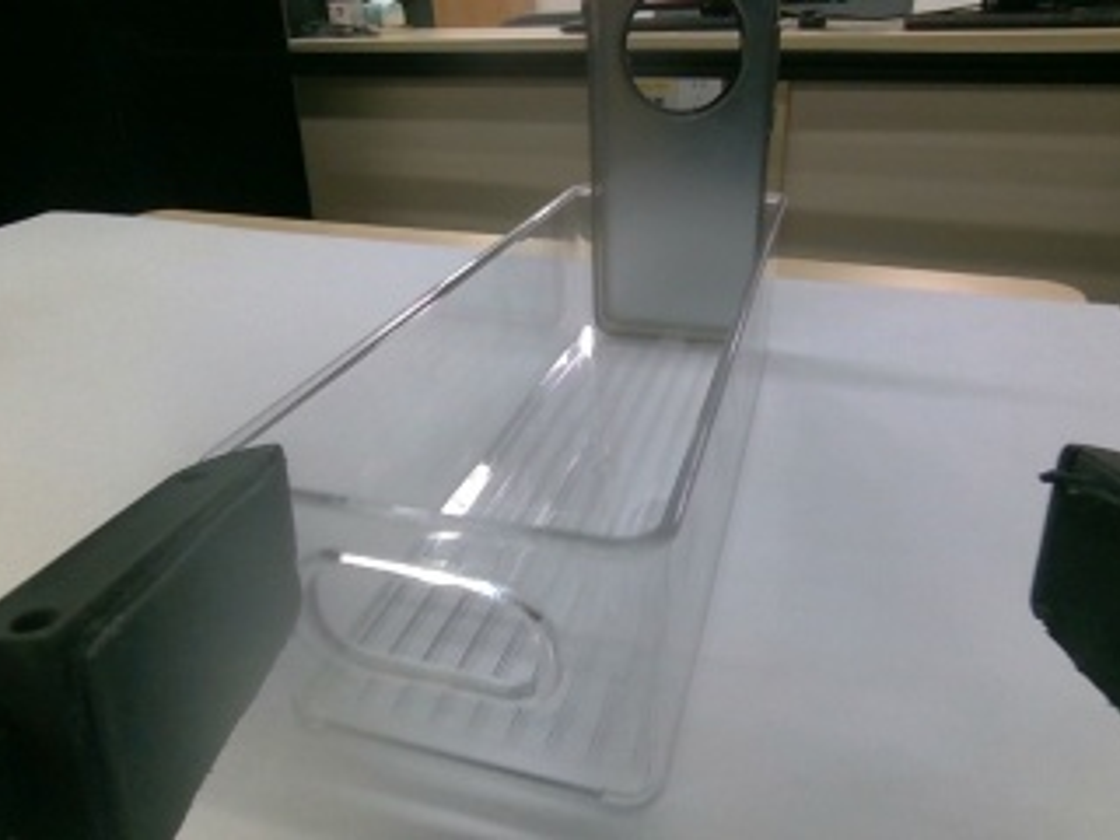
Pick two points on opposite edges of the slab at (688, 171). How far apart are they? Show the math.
True span: about 7.8 cm
Opposite edges: (593, 171), (768, 171)
Span in the image = 768 - 593 = 175 px
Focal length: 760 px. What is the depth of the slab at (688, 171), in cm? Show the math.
Depth = focal length * true span / span in the image = 760 * 7.8 / 175 = 33.9 cm
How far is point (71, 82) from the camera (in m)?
1.190
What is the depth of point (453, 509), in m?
0.259
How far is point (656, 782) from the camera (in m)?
0.169
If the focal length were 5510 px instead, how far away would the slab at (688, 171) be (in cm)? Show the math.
Depth = focal length * true span / span in the image = 5510 * 7.8 / 175 = 245.6 cm
